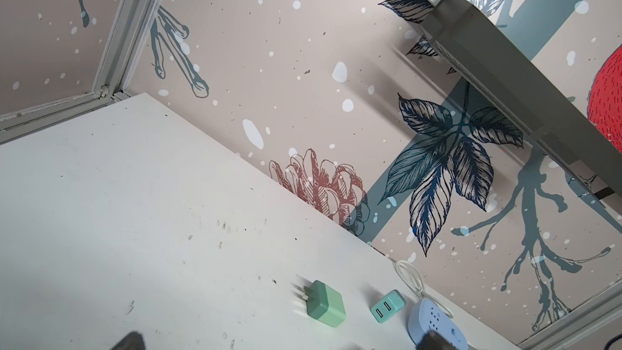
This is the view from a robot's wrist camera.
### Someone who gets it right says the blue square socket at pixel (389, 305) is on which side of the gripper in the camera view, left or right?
right

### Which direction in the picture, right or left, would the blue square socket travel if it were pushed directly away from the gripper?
right

